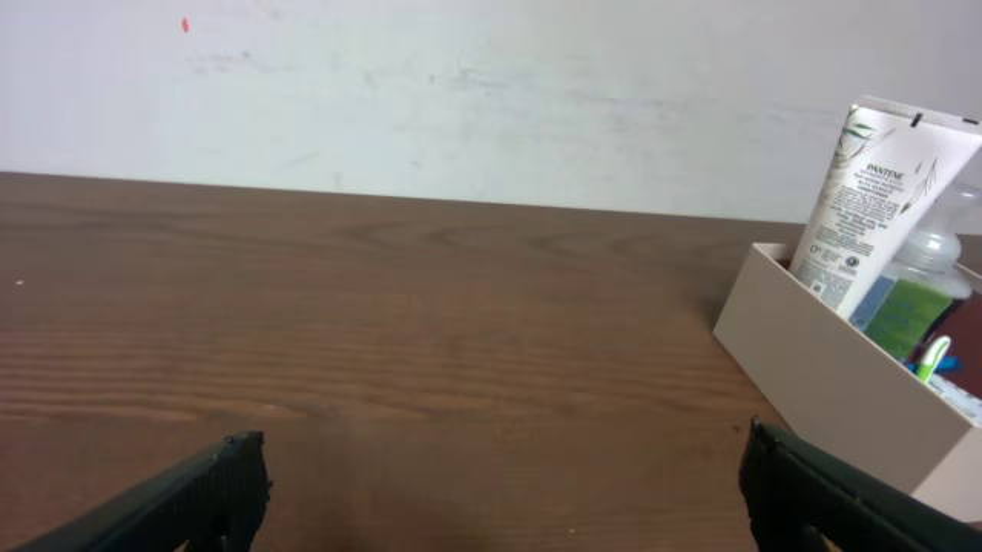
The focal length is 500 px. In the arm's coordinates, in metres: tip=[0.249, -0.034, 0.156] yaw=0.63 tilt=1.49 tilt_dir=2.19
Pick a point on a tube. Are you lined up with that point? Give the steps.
Tube: at (906, 147)
Spot straight below the gripper: below the image
Gap right in the image ≈ 0.262 m
Gap up in the image ≈ 0.249 m
Image right, in the arm's axes = (cos(yaw), sin(yaw)) = (cos(0.63), sin(0.63)) = (0.808, 0.589)
Image up, in the arm's axes = (-sin(yaw), cos(yaw)) = (-0.589, 0.808)
Move = gap right · image right + gap up · image up = 0.262 · (0.808, 0.589) + 0.249 · (-0.589, 0.808) = (0.065, 0.356) m
Goal = tip + move = (0.249, -0.034) + (0.065, 0.356) = (0.314, 0.322) m
Distance to move = √(0.065² + 0.356²) = 0.362 m
Lined up (within 0.02 m)? 0.362 ≥ 0.02, so no
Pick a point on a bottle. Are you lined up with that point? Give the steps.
Bottle: at (922, 289)
Spot straight below the gripper: below the image
Gap right in the image ≈ 0.330 m
Gap up in the image ≈ 0.243 m
Image right, in the arm's axes = (cos(yaw), sin(yaw)) = (cos(0.63), sin(0.63)) = (0.808, 0.589)
Image up, in the arm's axes = (-sin(yaw), cos(yaw)) = (-0.589, 0.808)
Move = gap right · image right + gap up · image up = 0.330 · (0.808, 0.589) + 0.243 · (-0.589, 0.808) = (0.124, 0.391) m
Goal = tip + move = (0.249, -0.034) + (0.124, 0.391) = (0.373, 0.357) m
Distance to move = √(0.124² + 0.391²) = 0.410 m
Lined up (within 0.02 m)? 0.410 ≥ 0.02, so no
